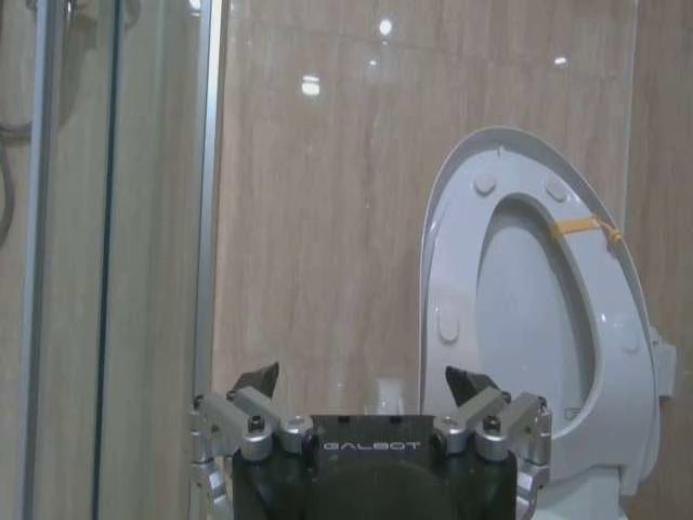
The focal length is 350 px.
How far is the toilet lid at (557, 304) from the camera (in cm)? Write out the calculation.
Physical span ≈ 35.7 cm
Opposite edges: (420, 304), (643, 304)
Span in the image = 643 − 420 = 223 px
Depth = focal length × physical span ÷ span in the image = 350 × 35.7 ÷ 223 = 56.0 cm
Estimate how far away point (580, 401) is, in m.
0.58
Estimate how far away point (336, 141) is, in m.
0.84
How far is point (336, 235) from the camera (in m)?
0.83
